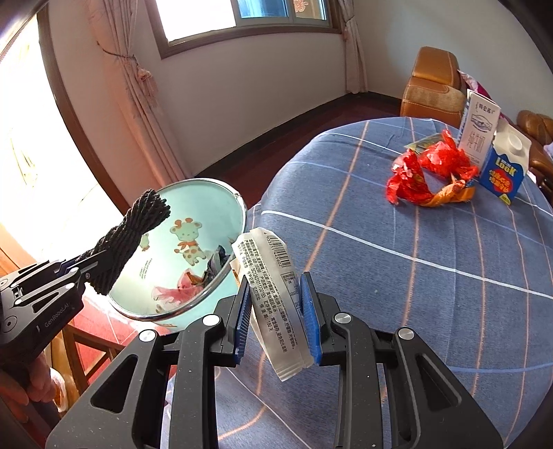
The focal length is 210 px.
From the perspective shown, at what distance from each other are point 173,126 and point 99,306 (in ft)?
3.643

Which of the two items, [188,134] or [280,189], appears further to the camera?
[188,134]

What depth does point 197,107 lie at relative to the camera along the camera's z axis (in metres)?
1.026

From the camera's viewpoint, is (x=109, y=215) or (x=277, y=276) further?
(x=109, y=215)

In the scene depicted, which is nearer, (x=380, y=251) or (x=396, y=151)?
(x=380, y=251)

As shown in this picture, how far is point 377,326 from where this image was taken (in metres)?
0.132

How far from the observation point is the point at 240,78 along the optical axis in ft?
3.665

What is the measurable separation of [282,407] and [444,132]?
0.345 m

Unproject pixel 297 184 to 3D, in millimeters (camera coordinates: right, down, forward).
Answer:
(28, -48, 242)

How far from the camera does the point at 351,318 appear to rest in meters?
0.075

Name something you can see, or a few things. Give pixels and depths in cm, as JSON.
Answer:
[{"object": "checked blue table cover", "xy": [397, 263], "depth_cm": 16.7}, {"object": "white wrapper", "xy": [273, 276], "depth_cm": 11.3}, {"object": "red wrapper", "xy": [429, 173], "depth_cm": 24.0}]

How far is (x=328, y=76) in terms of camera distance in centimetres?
167.5

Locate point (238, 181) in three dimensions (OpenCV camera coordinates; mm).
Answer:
(-226, -286, 1336)

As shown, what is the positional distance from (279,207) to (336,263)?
8.6 centimetres

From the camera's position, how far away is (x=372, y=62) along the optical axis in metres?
1.688

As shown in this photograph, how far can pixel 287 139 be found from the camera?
1.627 meters

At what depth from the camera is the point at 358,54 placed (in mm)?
1610

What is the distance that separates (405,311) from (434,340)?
39 mm
